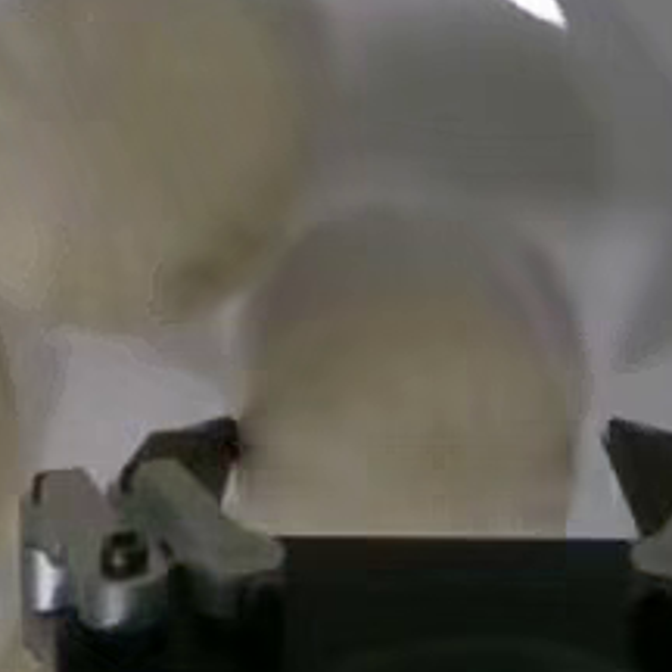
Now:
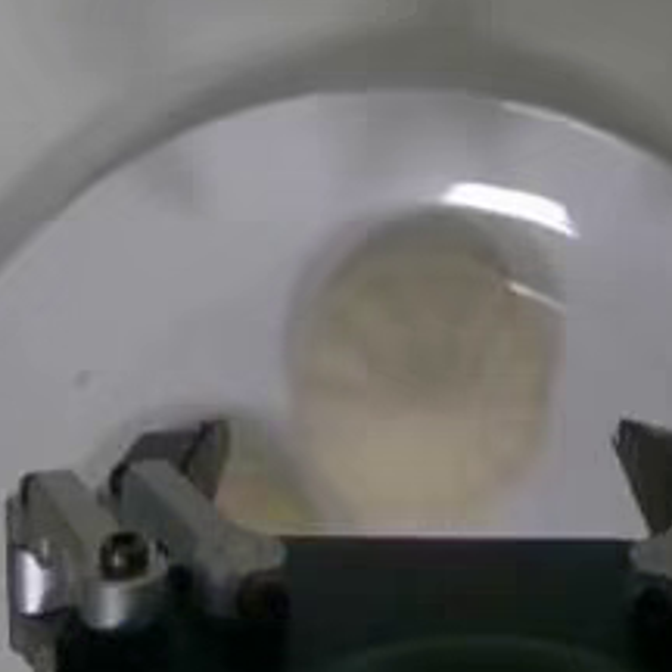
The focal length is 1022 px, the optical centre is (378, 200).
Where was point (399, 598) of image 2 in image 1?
on the gripper
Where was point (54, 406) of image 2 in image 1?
out of view
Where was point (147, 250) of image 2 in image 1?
out of view
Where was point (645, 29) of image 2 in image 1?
out of view
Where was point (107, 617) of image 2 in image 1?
on the gripper
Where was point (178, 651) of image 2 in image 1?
on the gripper
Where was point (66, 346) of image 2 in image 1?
out of view
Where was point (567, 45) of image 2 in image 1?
out of view
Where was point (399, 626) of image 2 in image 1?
on the gripper
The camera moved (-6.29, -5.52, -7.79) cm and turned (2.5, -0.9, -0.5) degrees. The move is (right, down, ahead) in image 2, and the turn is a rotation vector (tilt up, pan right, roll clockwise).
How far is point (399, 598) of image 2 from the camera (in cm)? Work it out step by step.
Same point in image 1: it moves with the camera, so can't triangulate
Depth by eye ≈ 15.0 cm
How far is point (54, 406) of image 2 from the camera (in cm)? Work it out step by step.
Same point in image 1: out of view, so can't triangulate
Depth by eye ≈ 29.1 cm
